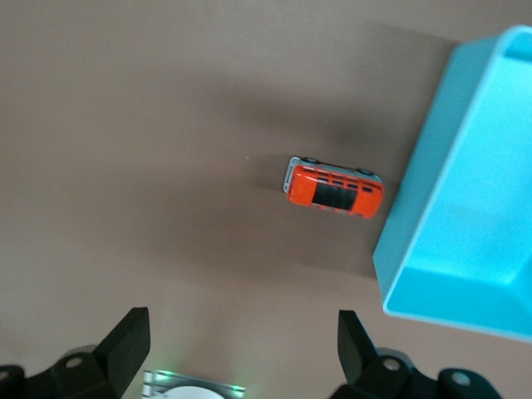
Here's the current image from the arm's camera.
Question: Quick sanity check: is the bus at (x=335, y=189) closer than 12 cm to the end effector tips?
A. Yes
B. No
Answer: B

